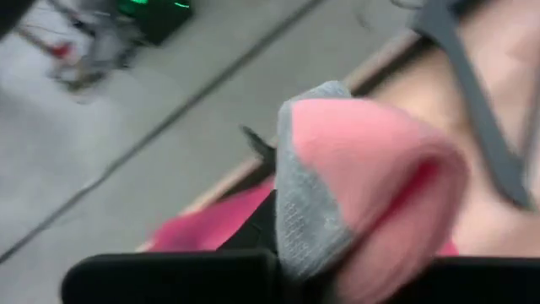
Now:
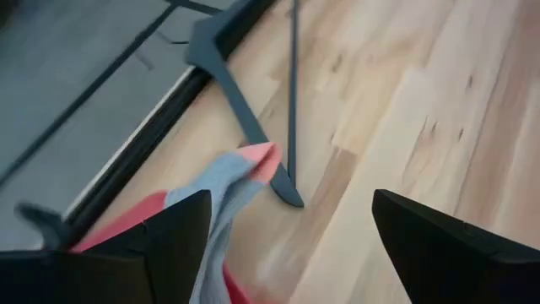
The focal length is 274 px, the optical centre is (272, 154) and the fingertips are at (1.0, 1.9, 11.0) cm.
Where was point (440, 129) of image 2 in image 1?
out of view
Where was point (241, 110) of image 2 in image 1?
[469, 87]
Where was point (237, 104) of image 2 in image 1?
[465, 80]
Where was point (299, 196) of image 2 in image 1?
[529, 195]
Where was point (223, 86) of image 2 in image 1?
[450, 58]
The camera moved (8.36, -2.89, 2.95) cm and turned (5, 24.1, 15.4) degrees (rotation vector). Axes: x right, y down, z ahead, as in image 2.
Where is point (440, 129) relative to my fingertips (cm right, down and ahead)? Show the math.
In image 1: out of view, so can't triangulate
Depth by eye ≈ 30.0 cm
Right of the camera ≈ 18.7 cm
Down from the camera ≈ -2.8 cm
From the fingertips = (right, down, depth) - fingertips = (18.7, -2.8, 30.0) - (1.0, 1.9, 11.0) = (17.7, -4.7, 19.0) cm
Would the fingertips close on that exact spot? no
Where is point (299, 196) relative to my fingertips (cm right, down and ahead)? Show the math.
In image 1: (529, 195)
Lens distortion: small
With the camera's turn undone = (529, 195) rotated by (-5, -24.1, -15.4) degrees = (372, 166)
Shift in x = 372 - 299 = 73 px
Pixels from centre = 372 - 272 = 100 px
Depth = (focal length × move right - pixels from centre × move ahead) / shift = (274 × 8.36 - 100 × 2.95) / 73 = (2290.64 - 295) / 73 = 1995.64 / 73 = 27.3 cm
Right of the camera = (x - centre x) × depth / focal length = (299 - 272) × 27.3 / 274 = 2.7 cm
Down from the camera = (y - centre y) × depth / focal length = (196 - 154) × 27.3 / 274 = 4.2 cm
From the fingertips = (right, down, depth) - fingertips = (2.7, 4.2, 27.3) - (1.0, 1.9, 11.0) = (1.7, 2.3, 16.3) cm
Would the fingertips close on that exact spot? no
